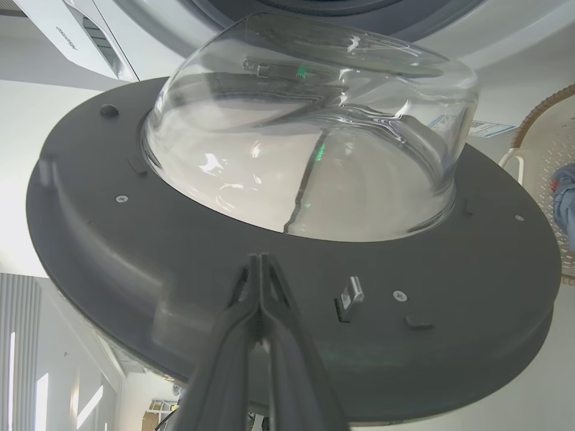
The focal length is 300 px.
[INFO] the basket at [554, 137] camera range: 42.6 centimetres.
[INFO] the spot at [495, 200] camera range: 23.4 centimetres.
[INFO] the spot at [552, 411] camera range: 48.0 centimetres.
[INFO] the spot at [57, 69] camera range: 111.6 centimetres.
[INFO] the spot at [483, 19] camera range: 33.8 centimetres.
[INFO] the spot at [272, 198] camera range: 17.3 centimetres.
